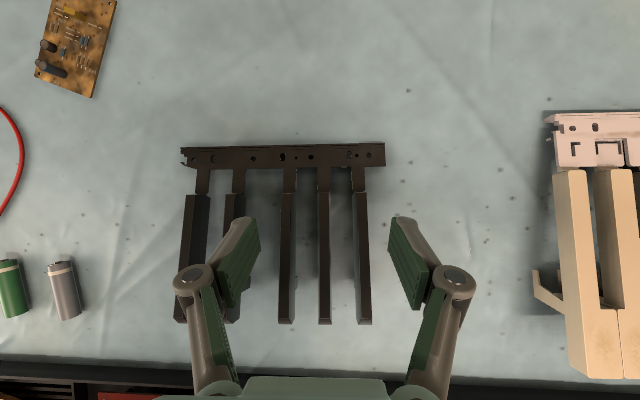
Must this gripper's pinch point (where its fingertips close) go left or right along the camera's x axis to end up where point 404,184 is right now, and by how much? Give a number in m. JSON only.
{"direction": "right", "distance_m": 0.068}

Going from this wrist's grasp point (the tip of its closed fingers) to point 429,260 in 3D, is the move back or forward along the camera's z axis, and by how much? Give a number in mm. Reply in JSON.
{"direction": "back", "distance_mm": 35}

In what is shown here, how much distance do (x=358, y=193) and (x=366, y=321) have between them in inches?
3.36

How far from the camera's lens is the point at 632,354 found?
5.93 inches

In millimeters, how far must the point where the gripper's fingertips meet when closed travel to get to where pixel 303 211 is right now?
65

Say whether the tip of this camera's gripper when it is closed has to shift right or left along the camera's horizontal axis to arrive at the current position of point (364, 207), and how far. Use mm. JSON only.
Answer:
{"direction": "right", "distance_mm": 29}

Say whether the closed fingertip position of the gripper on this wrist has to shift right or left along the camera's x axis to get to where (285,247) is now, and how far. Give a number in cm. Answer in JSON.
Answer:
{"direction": "left", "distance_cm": 2.6}

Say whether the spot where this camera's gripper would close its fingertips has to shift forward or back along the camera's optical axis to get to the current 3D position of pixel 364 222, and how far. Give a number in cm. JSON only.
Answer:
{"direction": "forward", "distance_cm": 2.6}

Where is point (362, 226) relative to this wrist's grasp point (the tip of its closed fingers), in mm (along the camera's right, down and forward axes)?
(28, -5, 26)

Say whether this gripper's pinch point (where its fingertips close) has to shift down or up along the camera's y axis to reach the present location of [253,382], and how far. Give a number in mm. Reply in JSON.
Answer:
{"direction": "down", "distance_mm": 18}

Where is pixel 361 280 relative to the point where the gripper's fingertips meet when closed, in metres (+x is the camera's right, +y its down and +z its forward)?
(0.026, 0.030, 0.019)

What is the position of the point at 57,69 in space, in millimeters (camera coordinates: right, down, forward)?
(-208, -103, 183)

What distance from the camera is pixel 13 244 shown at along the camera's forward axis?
209mm

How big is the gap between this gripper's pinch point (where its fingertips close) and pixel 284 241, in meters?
0.038

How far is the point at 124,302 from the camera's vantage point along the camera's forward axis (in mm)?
210

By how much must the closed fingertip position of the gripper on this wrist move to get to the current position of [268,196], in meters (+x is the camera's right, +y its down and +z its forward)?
(-0.045, -0.026, 0.061)

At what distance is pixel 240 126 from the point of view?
19.0 centimetres

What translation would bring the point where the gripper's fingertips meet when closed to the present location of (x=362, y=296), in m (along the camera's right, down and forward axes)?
(0.026, 0.040, 0.017)
